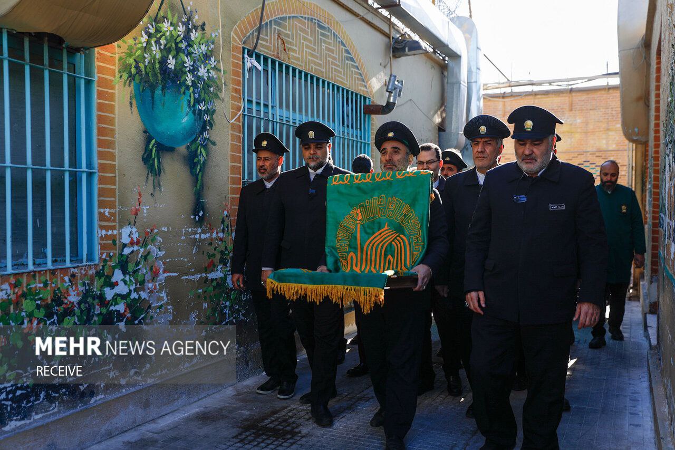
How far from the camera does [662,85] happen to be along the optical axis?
18.5 ft

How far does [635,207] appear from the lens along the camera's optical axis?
22.3 feet

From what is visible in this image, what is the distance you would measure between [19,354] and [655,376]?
4769 millimetres

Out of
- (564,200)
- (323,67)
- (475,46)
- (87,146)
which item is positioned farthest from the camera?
(475,46)

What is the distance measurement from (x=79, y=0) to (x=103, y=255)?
1635mm

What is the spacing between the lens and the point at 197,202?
191 inches

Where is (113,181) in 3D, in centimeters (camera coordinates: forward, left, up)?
(405, 152, 29)

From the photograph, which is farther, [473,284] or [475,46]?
[475,46]

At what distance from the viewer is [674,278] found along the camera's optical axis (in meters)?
3.70

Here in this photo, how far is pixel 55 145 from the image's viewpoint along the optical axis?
3797 millimetres

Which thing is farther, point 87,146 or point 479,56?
point 479,56

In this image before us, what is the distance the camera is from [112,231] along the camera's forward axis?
4043 mm

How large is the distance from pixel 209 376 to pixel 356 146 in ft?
13.3

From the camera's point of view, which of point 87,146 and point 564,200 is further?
point 87,146

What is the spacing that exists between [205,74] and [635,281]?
9315 mm

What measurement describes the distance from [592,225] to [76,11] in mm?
3050

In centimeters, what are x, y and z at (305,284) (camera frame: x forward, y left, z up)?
(367, 20, -36)

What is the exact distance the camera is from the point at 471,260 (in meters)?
3.59

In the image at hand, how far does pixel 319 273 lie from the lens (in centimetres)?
363

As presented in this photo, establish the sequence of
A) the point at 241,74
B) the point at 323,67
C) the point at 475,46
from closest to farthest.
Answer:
1. the point at 241,74
2. the point at 323,67
3. the point at 475,46

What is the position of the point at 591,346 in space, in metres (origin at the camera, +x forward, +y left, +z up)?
(6.46, -2.75, -1.32)

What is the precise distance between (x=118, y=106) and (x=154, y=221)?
86 centimetres

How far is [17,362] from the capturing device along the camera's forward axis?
340cm
